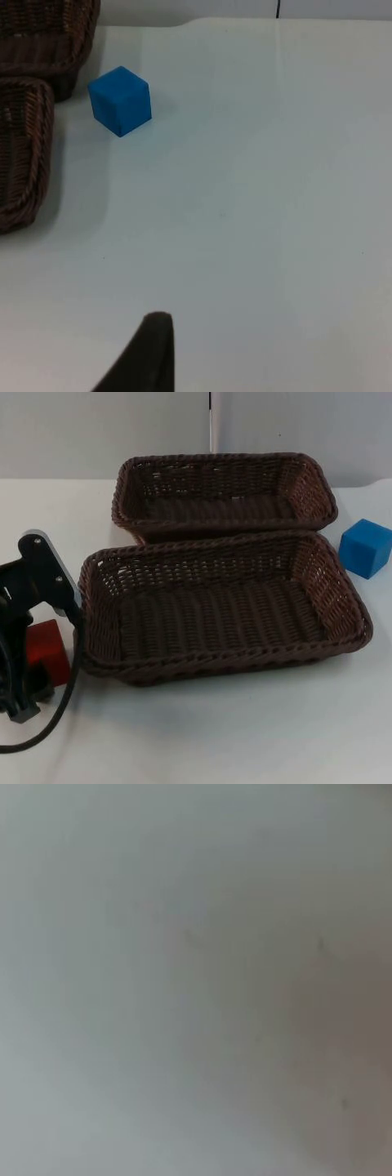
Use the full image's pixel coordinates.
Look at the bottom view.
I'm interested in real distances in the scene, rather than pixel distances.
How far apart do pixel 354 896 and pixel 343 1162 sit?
0.04 meters

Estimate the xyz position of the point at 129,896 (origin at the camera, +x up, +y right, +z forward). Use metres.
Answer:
(0.013, -0.010, 0.156)

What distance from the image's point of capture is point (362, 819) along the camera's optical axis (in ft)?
0.47

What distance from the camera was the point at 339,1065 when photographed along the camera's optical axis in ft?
0.47

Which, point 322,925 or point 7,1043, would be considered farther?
point 7,1043

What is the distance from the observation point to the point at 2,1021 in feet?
0.54

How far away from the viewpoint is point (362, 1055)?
0.14 metres

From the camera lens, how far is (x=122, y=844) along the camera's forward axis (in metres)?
0.16

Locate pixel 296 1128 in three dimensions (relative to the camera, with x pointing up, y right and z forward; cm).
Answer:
(-2.2, 1.5, 14.7)

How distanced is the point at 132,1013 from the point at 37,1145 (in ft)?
0.09

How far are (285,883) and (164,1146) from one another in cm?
4.4

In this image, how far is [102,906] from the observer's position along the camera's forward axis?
0.518ft

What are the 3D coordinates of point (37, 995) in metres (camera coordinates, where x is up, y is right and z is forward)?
(-0.002, -0.025, 0.163)

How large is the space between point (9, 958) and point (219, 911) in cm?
3.6

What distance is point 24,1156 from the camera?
0.540 ft

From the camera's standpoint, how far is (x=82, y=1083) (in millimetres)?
160

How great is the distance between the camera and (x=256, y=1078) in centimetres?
14.9

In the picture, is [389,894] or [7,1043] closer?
[389,894]

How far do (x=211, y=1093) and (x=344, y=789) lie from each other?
0.158 feet
